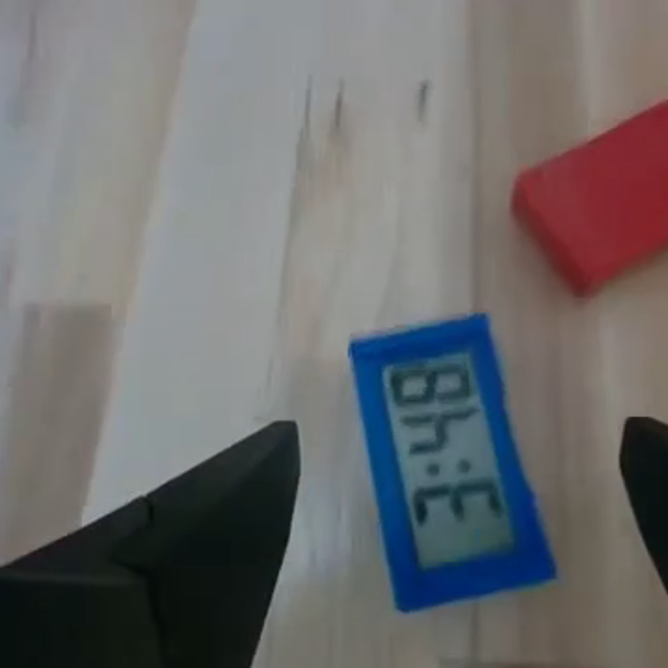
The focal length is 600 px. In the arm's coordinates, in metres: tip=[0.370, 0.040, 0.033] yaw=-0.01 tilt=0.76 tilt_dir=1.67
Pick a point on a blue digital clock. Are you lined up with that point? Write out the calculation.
Blue digital clock: at (447, 458)
Where the gripper would land if lowered straight down: (472, 476)
Offset right in the picture ≈ -0.006 m
Offset up in the picture ≈ 0.005 m
Picture right, in the arm's axes = (cos(yaw), sin(yaw)) = (cos(-0.01), sin(-0.01)) = (1.000, -0.010)
Picture up, in the arm's axes = (-sin(yaw), cos(yaw)) = (0.010, 1.000)
Move = offset right × picture right + offset up × picture up = -0.006 × (1.000, -0.010) + 0.005 × (0.010, 1.000) = (-0.006, 0.005) m
Target = tip + move = (0.370, 0.040) + (-0.006, 0.005) = (0.364, 0.045) m
Length of the move = √((-0.006)² + 0.005²) = 0.008 m
Lined up (within 0.02 m)? 0.008 < 0.02, so yes
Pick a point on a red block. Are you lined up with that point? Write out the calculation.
Red block: at (646, 183)
Where the gripper would land if lowered straight down: (472, 476)
Offset right in the picture ≈ 0.047 m
Offset up in the picture ≈ 0.074 m
Picture right, in the arm's axes = (cos(yaw), sin(yaw)) = (cos(-0.01), sin(-0.01)) = (1.000, -0.010)
Picture up, in the arm's axes = (-sin(yaw), cos(yaw)) = (0.010, 1.000)
Move = offset right × picture right + offset up × picture up = 0.047 × (1.000, -0.010) + 0.074 × (0.010, 1.000) = (0.048, 0.074) m
Target = tip + move = (0.370, 0.040) + (0.048, 0.074) = (0.418, 0.114) m
Length of the move = √(0.048² + 0.074²) = 0.088 m
Lined up (within 0.02 m)? 0.088 ≥ 0.02, so no
